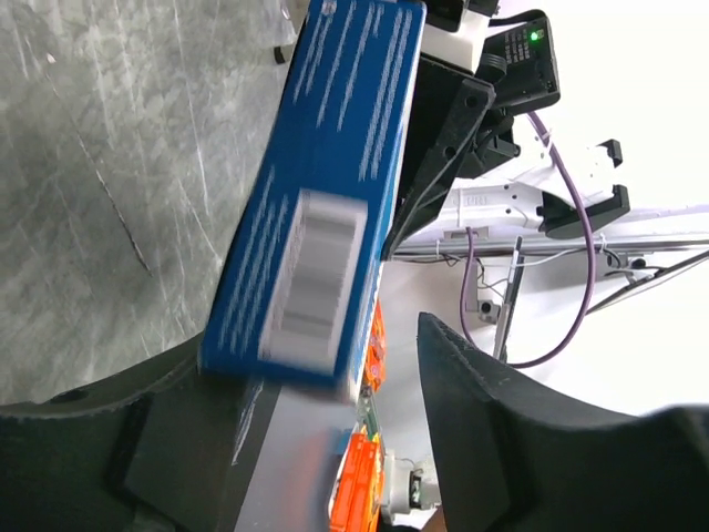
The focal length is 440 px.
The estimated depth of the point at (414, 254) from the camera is 103 cm.
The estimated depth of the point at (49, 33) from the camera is 25 cm.
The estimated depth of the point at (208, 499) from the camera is 10 cm.
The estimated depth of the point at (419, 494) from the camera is 101 cm.
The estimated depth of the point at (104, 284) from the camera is 28 cm.
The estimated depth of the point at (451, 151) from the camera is 28 cm.
